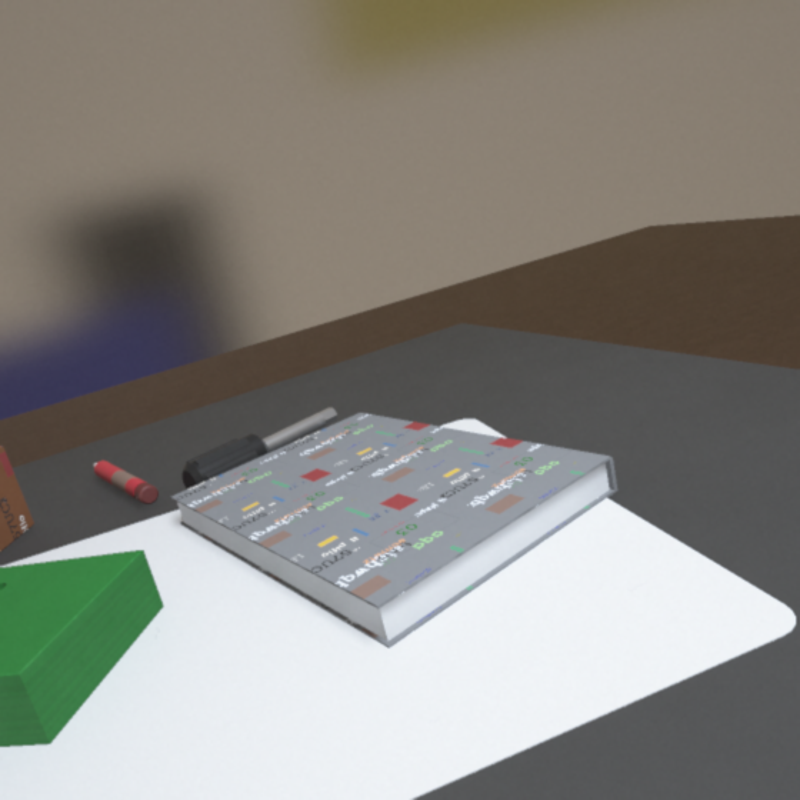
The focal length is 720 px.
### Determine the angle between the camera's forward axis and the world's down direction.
74 deg.

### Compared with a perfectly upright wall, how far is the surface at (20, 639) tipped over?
90 deg.

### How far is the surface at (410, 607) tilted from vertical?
0 deg.

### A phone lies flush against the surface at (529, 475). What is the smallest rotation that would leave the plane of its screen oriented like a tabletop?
0 deg.

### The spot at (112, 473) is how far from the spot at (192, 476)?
9 centimeters.

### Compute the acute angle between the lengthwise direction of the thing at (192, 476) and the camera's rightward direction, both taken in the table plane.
46 deg.

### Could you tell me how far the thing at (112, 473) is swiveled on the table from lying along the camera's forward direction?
35 deg.

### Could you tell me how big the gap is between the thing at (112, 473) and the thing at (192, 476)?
2 centimeters.

